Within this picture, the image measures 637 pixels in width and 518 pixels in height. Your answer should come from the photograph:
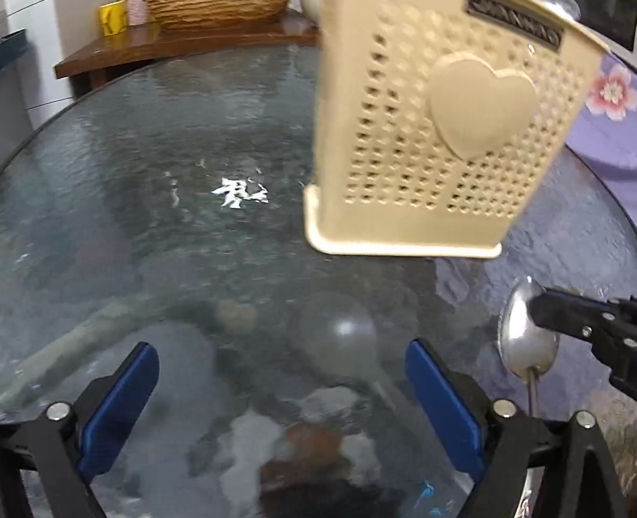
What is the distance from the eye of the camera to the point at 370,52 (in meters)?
0.101

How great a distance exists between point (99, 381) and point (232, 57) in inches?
20.47

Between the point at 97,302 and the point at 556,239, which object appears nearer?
the point at 97,302

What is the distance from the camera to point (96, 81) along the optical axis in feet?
1.825

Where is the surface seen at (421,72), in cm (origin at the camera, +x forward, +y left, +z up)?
(10.7, -4.2, 7.1)

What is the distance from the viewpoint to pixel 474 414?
0.073 metres

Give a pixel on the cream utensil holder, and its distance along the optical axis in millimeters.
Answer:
[439, 130], 128 millimeters

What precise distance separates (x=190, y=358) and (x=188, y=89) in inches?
13.47

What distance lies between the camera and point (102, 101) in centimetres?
31.7

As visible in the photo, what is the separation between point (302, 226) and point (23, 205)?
235 millimetres

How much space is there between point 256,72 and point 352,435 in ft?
1.449

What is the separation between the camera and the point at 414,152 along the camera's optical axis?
0.141 m

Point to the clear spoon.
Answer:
(338,336)

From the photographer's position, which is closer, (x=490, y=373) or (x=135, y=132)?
(x=490, y=373)

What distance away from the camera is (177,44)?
1.759 feet

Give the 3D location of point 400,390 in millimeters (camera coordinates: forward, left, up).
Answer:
(140, -39, -61)

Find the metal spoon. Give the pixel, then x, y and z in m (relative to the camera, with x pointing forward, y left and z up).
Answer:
(527,338), at (0.149, -0.116, -0.044)

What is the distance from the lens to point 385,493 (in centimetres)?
10.8

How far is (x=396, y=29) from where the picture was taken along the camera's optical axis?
9.3 cm
